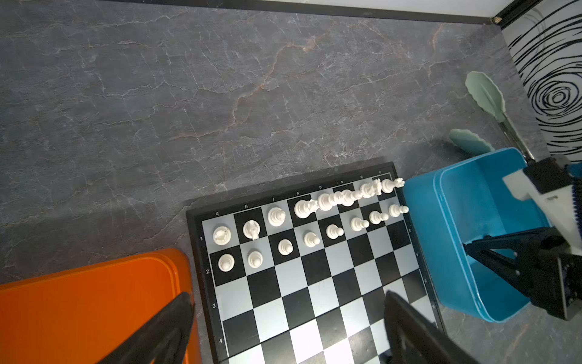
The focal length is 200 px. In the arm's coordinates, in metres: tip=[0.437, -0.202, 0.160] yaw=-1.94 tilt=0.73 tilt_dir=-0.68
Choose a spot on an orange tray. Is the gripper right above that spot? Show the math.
Orange tray: pixel (79, 299)
Spot straight below the gripper: (255, 266)
Offset right in the picture ≈ -0.156 m
Offset up in the picture ≈ -0.025 m
Picture right, in the arm's axes = (cos(yaw), sin(yaw)) = (cos(-1.94), sin(-1.94)) = (-0.361, -0.933)
Picture up, in the arm's axes = (-sin(yaw), cos(yaw)) = (0.933, -0.361)
Move = offset right · picture right + offset up · picture up = -0.156 · (-0.361, -0.933) + (-0.025) · (0.933, -0.361) = (0.033, 0.155) m
Target = tip + move = (0.437, -0.202) + (0.033, 0.155) = (0.470, -0.047) m
Distance to move = √(0.033² + 0.155²) = 0.158 m
Lined up (within 0.02 m)? 0.158 ≥ 0.02, so no
